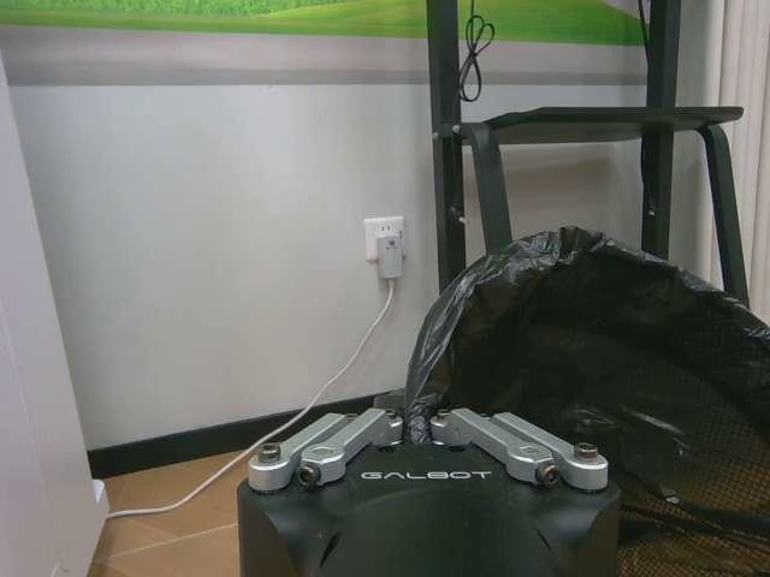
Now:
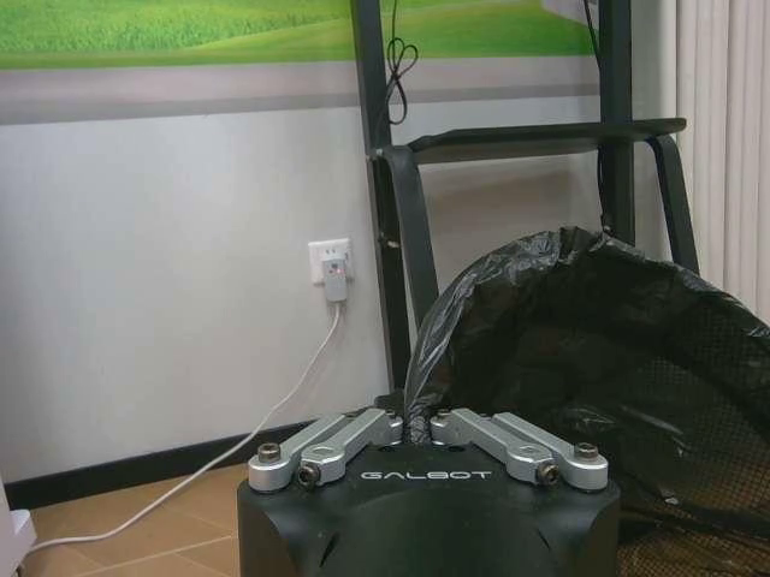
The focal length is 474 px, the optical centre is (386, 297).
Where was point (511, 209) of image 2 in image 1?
[556, 194]
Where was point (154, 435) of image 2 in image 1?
[206, 410]
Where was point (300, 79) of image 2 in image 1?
[364, 54]
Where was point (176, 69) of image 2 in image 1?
[243, 36]
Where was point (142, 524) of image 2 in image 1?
[206, 497]
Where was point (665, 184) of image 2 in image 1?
[716, 172]
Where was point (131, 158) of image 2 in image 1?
[195, 125]
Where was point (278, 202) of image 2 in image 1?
[338, 177]
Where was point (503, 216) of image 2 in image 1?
[548, 200]
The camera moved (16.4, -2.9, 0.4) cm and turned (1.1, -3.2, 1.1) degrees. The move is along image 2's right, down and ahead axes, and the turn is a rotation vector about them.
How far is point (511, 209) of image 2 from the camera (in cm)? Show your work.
In image 1: (556, 194)
Lens distortion: small
Corrected for the turn = (556, 194) rotated by (-1.1, 3.2, -1.1) degrees = (584, 198)
Disparity in x = 584 - 511 = 73 px
Pixels from centre = 584 - 386 = 198 px
Depth = (focal length × move right - pixels from centre × move ahead) / disparity = (474 × 16.4 - 198 × 0.4) / 73 = (7773.6 - 79.2) / 73 = 7694.4 / 73 = 105.4 cm
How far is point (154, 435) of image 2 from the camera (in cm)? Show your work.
In image 1: (206, 410)
Lens distortion: small
Corrected for the turn = (206, 410) rotated by (-1.1, 3.2, -1.1) degrees = (237, 421)
Disparity in x = 237 - 154 = 83 px
Pixels from centre = 237 - 386 = -149 px
Depth = (focal length × move right - pixels from centre × move ahead) / disparity = (474 × 16.4 - (-149) × 0.4) / 83 = (7773.6 - (-59.6)) / 83 = 7833.2 / 83 = 94.4 cm
